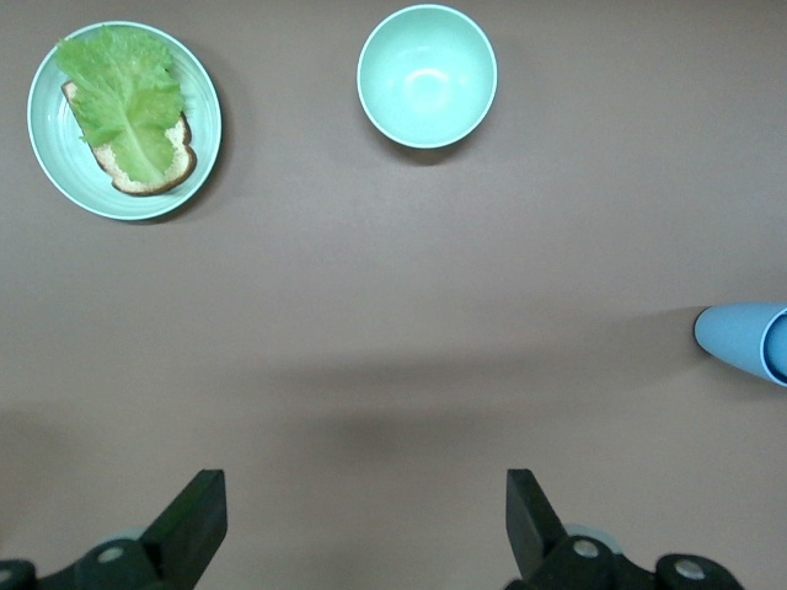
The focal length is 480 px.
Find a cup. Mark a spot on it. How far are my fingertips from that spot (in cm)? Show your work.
Where the fingertips would meet: at (367, 480), depth ≈ 16.4 cm
Cup: at (744, 332), depth ≈ 44.3 cm
Ahead = object depth - fingertip depth = 44.3 - 16.4 = 27.9 cm
Right of the fingertips ≈ 33.6 cm
Down from the fingertips ≈ -3.2 cm
Distance = √(ahead² + right² + down²) = √(27.9² + 33.6² + (-3.2)²) = 43.8 cm
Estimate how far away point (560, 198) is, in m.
0.52
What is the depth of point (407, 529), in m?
0.55
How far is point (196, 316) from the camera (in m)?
0.53
